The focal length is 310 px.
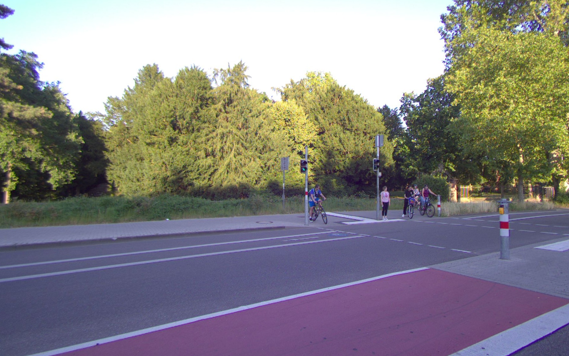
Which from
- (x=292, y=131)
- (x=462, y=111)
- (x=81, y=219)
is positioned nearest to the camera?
(x=81, y=219)

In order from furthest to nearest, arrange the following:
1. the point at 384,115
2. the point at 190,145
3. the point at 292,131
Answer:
the point at 384,115
the point at 292,131
the point at 190,145

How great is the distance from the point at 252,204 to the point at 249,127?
59.5ft

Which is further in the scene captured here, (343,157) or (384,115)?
(384,115)

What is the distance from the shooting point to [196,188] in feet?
113

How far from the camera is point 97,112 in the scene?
43402 mm

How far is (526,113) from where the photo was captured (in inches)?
876

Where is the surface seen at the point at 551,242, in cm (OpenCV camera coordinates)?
(715, 167, 803)

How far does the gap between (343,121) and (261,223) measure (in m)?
30.9

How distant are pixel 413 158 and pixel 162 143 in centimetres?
3709

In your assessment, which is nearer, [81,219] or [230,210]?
[81,219]

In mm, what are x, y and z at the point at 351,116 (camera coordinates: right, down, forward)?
(8607, -7562, 38947)

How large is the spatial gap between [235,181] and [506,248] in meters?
29.1

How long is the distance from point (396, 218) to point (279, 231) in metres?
7.23

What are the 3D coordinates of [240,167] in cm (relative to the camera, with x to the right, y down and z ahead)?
(-511, -119, 3577)

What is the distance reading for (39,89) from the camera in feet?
116

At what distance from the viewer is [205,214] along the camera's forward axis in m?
16.2

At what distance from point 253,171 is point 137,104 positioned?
17153 millimetres

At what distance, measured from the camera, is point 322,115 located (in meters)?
43.6

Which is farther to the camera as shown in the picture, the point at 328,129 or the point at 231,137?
the point at 328,129

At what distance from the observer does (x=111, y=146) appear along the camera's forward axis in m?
41.0

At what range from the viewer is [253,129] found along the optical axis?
3469 cm

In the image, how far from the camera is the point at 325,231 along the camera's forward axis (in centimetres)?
1099
